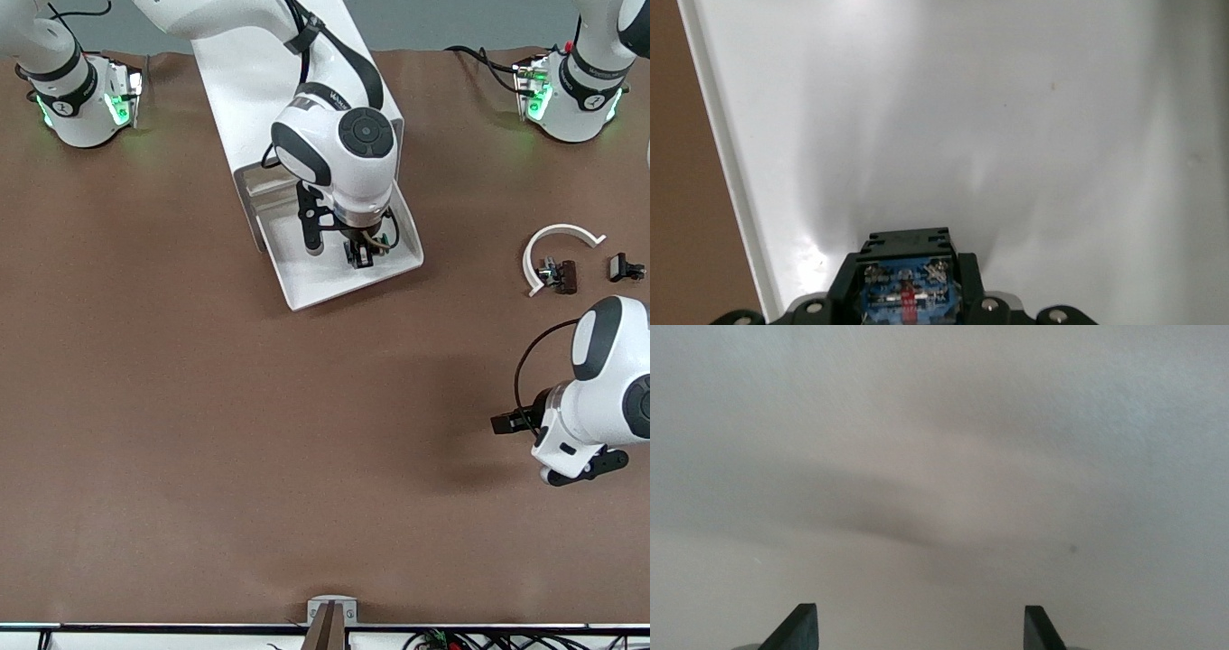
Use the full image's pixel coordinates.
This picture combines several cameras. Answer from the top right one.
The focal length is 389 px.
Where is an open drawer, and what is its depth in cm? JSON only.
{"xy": [944, 60], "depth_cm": 17.7}
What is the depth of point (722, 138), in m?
0.176
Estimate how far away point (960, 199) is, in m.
0.185
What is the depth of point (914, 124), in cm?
18.1
